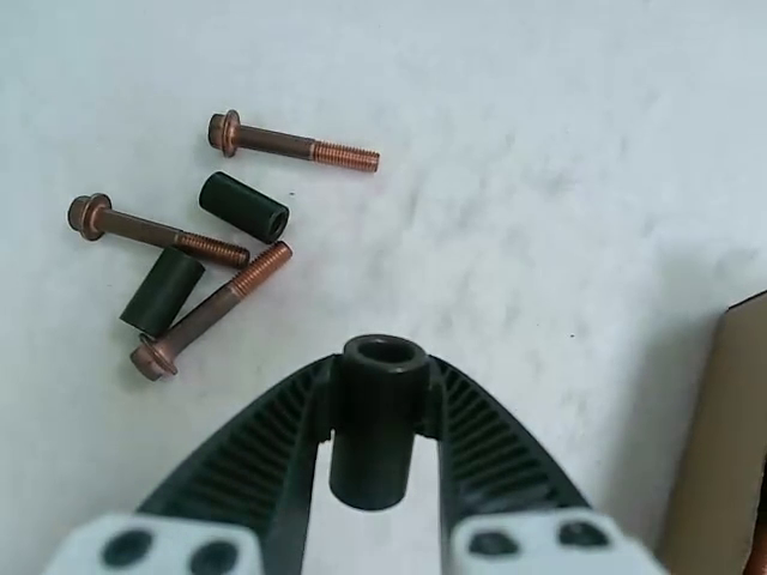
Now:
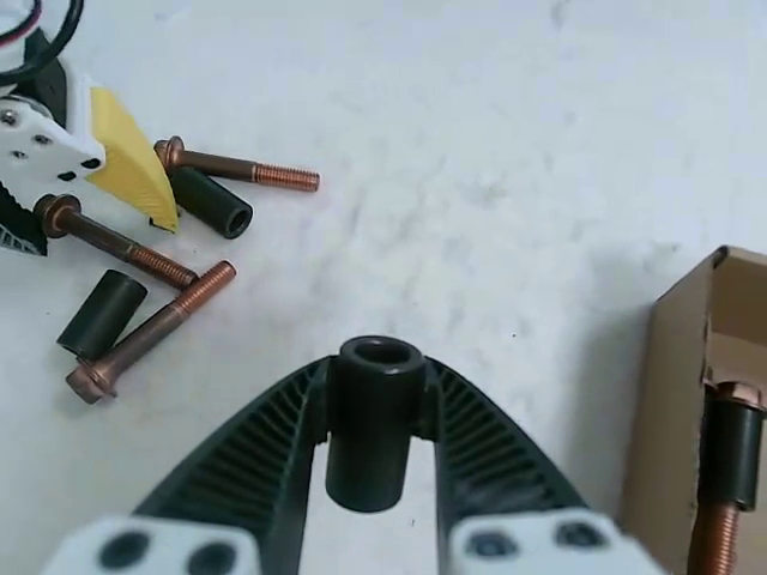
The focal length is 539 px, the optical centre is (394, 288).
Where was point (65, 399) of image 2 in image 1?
[127, 373]
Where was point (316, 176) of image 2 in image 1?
[376, 156]
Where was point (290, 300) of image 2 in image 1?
[345, 285]
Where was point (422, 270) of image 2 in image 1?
[480, 261]
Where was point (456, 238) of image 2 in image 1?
[517, 229]
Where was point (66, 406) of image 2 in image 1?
[128, 379]
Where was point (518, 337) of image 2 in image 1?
[576, 338]
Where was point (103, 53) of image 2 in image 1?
[160, 8]
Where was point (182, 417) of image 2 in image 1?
[239, 397]
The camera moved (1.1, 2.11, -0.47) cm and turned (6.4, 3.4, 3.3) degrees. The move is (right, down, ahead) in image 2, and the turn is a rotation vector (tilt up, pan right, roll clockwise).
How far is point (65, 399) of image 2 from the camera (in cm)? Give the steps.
Match in image 1: (127, 373)
Lens distortion: small
Corrected for the turn = (127, 373) rotated by (-6.4, -3.4, -3.3) degrees = (86, 457)
Shift in y = 457 − 399 = 58 px
Pixels from centre = 457 − 288 = 169 px
Depth = (focal length × move down − pixels from centre × move ahead) / shift = (539 × 2.11 − 169 × (-0.47)) / 58 = (1137.29 − (-79.43)) / 58 = 1216.72 / 58 = 21.0 cm
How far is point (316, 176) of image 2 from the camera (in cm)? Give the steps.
Match in image 1: (376, 156)
Lens distortion: small
Corrected for the turn = (376, 156) rotated by (-6.4, -3.4, -3.3) degrees = (339, 220)
Shift in y = 220 − 176 = 44 px
Pixels from centre = 220 − 288 = -68 px
Depth = (focal length × move down − pixels from centre × move ahead) / shift = (539 × 2.11 − (-68) × (-0.47)) / 44 = (1137.29 − 31.96) / 44 = 1105.33 / 44 = 25.1 cm
